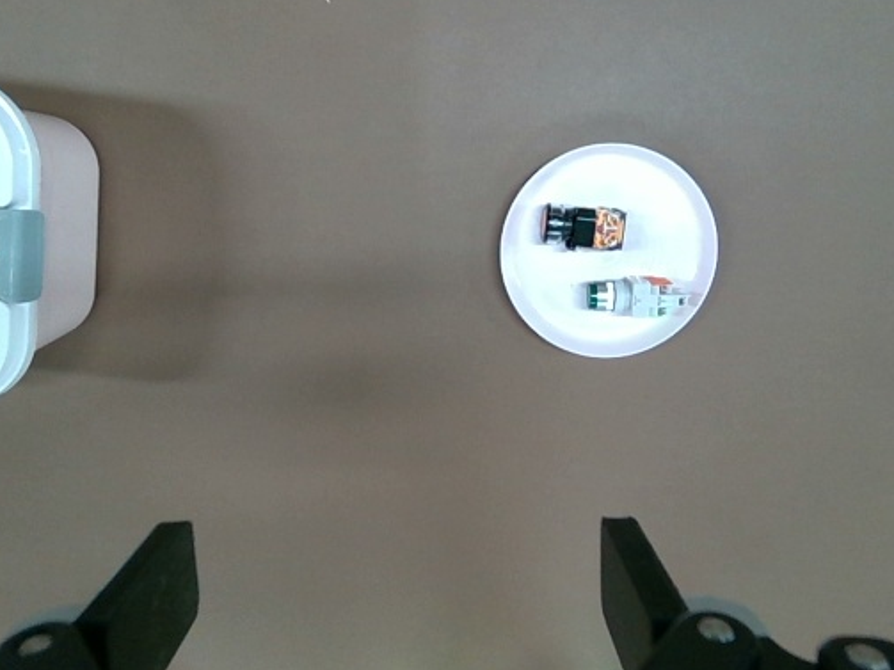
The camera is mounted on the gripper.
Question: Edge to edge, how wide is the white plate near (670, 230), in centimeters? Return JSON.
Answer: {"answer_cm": 18.6}

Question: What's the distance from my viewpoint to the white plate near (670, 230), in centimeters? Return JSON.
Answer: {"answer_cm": 59.5}

